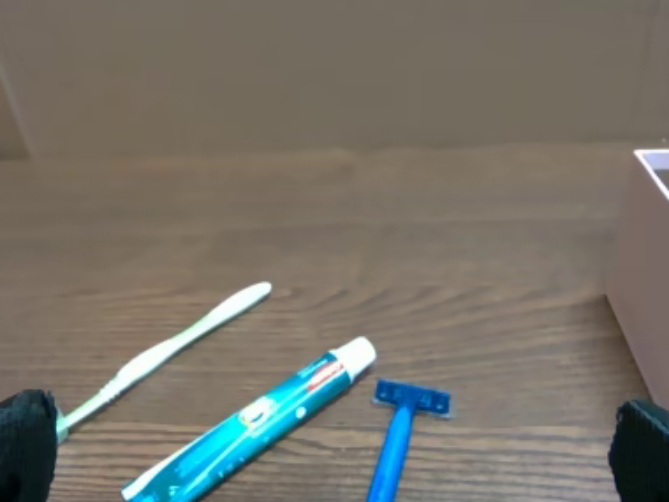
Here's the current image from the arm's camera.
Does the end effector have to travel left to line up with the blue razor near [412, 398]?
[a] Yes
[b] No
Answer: [b] No
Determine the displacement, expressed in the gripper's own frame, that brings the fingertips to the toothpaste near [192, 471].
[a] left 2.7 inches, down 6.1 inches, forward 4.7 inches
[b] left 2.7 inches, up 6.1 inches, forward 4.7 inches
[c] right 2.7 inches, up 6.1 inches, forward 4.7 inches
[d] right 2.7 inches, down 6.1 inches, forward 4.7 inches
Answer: [a] left 2.7 inches, down 6.1 inches, forward 4.7 inches
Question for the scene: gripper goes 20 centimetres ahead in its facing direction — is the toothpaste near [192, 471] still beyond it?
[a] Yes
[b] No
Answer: [b] No
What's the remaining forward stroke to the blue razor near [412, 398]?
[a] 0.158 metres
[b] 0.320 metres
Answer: [a] 0.158 metres
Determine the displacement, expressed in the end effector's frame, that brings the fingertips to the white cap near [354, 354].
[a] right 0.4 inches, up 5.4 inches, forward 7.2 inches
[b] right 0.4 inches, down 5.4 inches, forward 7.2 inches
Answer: [b] right 0.4 inches, down 5.4 inches, forward 7.2 inches
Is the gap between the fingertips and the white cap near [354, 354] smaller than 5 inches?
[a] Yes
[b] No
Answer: [b] No
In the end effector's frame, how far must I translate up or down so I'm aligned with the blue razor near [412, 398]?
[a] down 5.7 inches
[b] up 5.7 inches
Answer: [a] down 5.7 inches
